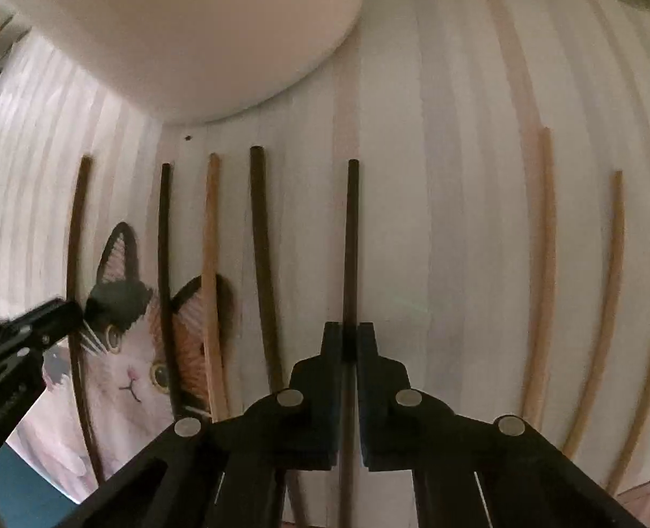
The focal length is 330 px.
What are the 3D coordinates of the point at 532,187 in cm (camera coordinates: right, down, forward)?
(8.7, -3.2, 11.6)

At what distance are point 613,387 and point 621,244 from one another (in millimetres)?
67

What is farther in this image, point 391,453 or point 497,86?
point 497,86

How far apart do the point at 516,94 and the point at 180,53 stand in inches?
5.75

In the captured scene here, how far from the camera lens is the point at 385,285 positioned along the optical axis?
0.411ft

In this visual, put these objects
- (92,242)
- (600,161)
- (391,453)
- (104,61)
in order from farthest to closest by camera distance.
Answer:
(92,242), (600,161), (104,61), (391,453)

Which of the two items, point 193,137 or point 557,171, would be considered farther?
point 193,137

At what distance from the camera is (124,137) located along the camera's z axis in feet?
0.523

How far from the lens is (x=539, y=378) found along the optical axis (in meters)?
0.110

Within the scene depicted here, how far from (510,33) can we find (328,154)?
12.1 centimetres

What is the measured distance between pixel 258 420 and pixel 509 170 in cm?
12.9

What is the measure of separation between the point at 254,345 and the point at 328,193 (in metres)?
0.070

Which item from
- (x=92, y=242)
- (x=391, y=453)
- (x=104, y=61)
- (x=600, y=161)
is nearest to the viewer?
(x=391, y=453)

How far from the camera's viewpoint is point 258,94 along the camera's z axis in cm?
13.4

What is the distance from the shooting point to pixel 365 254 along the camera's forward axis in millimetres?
128

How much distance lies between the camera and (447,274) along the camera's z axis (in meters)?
0.121

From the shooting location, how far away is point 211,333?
5.29 inches

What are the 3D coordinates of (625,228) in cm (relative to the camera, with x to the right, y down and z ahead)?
(13.8, -1.5, 10.5)

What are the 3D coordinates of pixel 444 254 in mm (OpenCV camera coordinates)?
(46, -3, 122)

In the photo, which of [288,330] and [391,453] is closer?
[391,453]

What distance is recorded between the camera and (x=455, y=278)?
12.0cm

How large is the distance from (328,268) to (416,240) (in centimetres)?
3.6

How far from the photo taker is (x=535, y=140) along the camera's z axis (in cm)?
11.7
